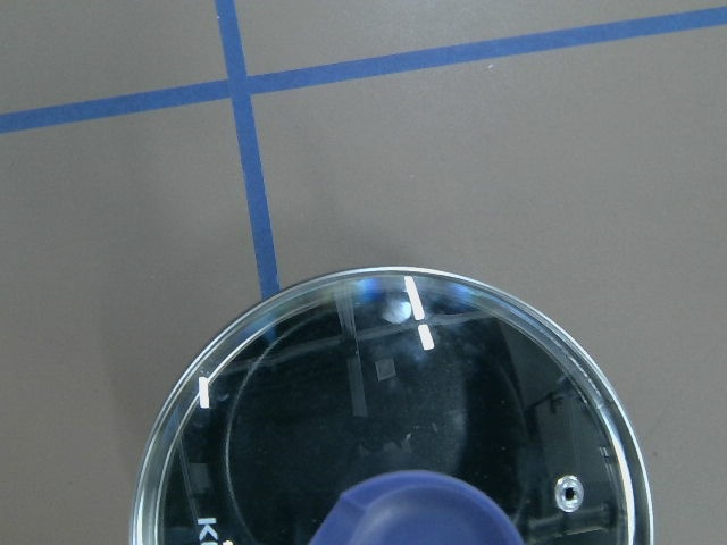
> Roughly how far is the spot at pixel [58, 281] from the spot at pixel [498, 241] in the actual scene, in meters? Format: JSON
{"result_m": 0.225}
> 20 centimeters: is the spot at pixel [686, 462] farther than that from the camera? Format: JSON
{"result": true}
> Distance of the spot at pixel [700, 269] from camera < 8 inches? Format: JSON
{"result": false}
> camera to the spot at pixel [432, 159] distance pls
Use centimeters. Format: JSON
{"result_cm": 27.6}
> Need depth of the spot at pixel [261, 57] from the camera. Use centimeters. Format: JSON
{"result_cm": 27.6}
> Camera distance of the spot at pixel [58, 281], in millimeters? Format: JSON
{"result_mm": 267}
